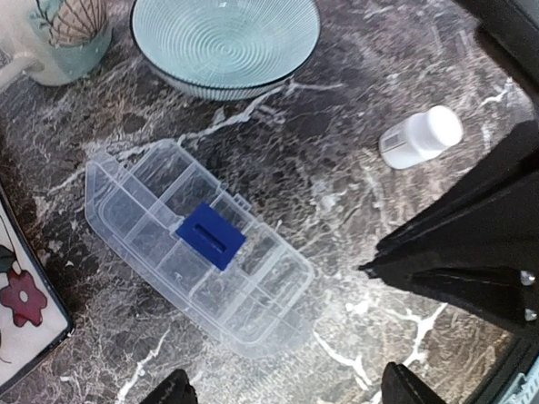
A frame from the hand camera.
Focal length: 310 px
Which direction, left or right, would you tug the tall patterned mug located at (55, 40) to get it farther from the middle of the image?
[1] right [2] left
[2]
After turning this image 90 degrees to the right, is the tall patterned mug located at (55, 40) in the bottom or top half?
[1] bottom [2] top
[2]
